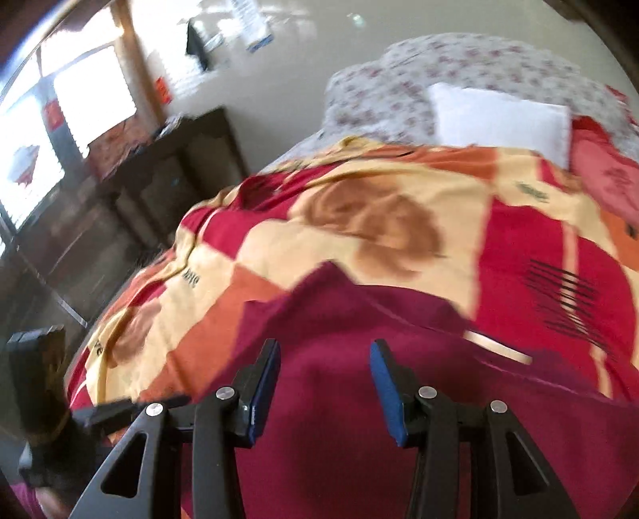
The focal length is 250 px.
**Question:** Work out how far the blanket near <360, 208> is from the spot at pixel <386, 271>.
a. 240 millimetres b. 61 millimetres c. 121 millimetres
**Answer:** c.

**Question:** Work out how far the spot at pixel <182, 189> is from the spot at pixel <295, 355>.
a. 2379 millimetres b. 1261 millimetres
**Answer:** a.

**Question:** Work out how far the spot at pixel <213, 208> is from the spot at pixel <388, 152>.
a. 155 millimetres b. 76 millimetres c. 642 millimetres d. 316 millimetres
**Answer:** d.

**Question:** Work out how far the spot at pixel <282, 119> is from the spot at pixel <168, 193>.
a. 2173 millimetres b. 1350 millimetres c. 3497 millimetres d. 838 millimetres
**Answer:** b.

